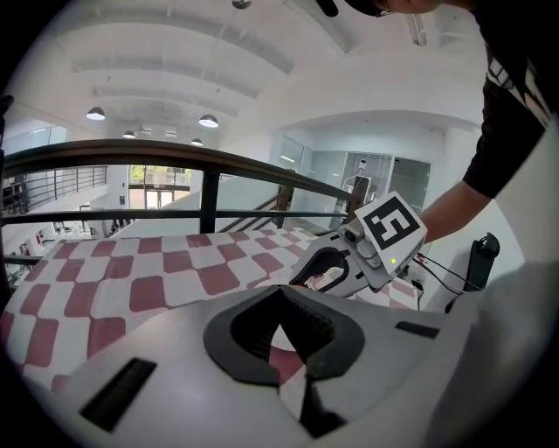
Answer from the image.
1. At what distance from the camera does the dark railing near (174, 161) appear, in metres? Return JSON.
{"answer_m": 0.337}
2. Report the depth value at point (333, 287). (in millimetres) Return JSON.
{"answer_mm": 166}
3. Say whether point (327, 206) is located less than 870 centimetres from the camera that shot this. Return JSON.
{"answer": true}
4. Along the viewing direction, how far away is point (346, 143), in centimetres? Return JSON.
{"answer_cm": 314.0}
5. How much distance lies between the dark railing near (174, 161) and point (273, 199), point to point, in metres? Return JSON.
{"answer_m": 2.232}
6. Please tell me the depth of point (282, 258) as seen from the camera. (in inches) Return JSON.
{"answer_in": 15.4}
